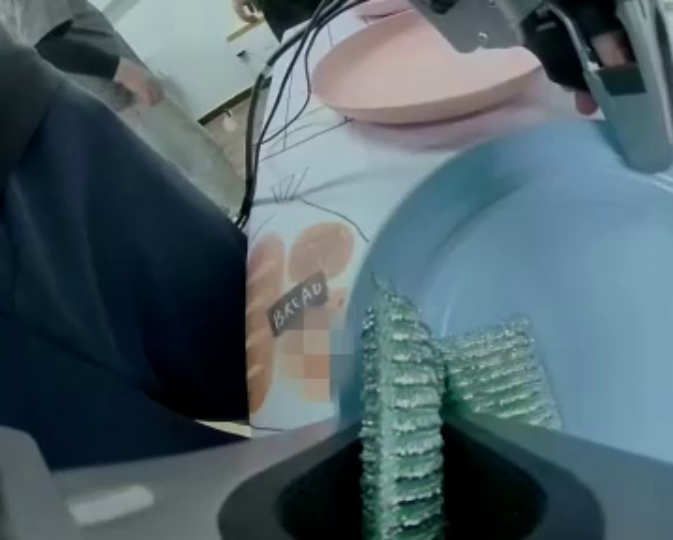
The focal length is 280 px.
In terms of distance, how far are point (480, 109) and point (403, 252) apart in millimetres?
154

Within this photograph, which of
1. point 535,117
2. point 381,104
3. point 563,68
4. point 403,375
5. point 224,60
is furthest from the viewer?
point 224,60

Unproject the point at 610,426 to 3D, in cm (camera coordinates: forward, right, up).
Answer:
(7.4, 11.1, -6.9)

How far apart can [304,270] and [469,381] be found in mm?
125

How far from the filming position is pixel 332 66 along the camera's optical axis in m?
0.28

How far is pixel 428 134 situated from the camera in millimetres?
203

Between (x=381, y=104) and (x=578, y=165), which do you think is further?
(x=381, y=104)

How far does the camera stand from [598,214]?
110mm

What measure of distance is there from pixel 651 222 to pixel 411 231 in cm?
13.6

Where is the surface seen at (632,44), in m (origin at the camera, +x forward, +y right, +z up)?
(0.053, 0.106, 0.091)

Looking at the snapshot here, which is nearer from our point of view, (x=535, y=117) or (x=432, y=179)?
(x=432, y=179)

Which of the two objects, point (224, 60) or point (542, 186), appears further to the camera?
point (224, 60)

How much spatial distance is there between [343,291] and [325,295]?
0.01 metres

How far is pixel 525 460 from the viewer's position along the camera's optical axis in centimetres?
5.4

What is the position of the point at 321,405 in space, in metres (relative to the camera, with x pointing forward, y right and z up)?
(0.146, -0.010, -0.072)

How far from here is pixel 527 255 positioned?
122mm

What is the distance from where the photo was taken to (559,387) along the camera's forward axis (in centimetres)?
9.2

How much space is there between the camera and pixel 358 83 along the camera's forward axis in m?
0.27

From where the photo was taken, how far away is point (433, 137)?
0.650 ft

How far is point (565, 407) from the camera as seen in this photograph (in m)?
0.09

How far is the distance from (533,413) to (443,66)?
30.6cm

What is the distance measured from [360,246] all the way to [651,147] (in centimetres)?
17.5

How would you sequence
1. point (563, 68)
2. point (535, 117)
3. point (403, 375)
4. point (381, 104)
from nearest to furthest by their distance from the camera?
1. point (403, 375)
2. point (563, 68)
3. point (535, 117)
4. point (381, 104)
